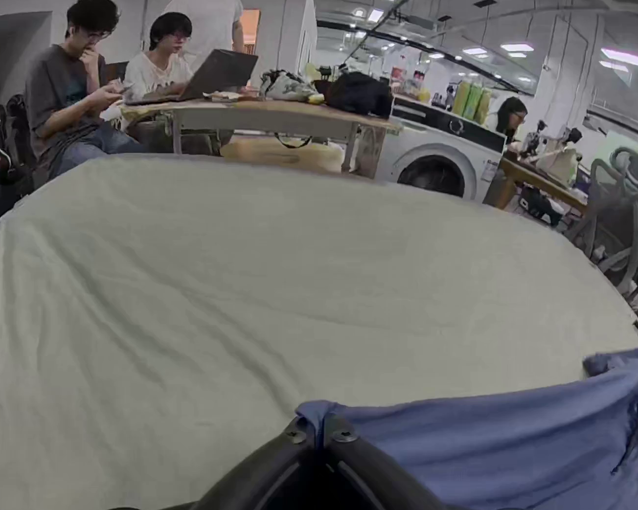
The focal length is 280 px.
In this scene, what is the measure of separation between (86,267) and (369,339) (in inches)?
15.75

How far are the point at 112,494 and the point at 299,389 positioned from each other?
196 mm

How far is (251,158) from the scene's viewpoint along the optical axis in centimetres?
131.2

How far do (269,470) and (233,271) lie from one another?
1.039ft

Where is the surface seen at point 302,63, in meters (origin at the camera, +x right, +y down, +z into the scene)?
(-0.345, -4.278, 5.306)

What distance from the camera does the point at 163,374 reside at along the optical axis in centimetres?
21.9

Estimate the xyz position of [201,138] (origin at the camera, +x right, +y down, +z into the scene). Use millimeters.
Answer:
(-609, -637, 1328)

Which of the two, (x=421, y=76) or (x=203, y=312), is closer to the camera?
(x=203, y=312)

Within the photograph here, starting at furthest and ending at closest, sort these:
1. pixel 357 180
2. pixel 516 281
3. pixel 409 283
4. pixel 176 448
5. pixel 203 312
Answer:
pixel 357 180, pixel 516 281, pixel 409 283, pixel 203 312, pixel 176 448

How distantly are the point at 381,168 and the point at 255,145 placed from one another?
74.4 centimetres

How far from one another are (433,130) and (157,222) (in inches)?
43.36

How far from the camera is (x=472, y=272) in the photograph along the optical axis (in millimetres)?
484

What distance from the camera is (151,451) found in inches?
6.25

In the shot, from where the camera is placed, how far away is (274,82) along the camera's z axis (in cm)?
104.9

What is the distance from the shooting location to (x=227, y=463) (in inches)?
6.64

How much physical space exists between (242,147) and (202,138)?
231 millimetres

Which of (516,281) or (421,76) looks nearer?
(516,281)

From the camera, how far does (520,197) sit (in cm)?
363.2

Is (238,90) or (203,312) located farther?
(238,90)

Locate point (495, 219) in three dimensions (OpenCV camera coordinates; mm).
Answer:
(595, -139, 828)

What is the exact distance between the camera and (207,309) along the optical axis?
0.298 m

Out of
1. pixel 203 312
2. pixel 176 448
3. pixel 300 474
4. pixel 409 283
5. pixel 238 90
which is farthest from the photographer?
pixel 238 90

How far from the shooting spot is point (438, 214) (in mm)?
710
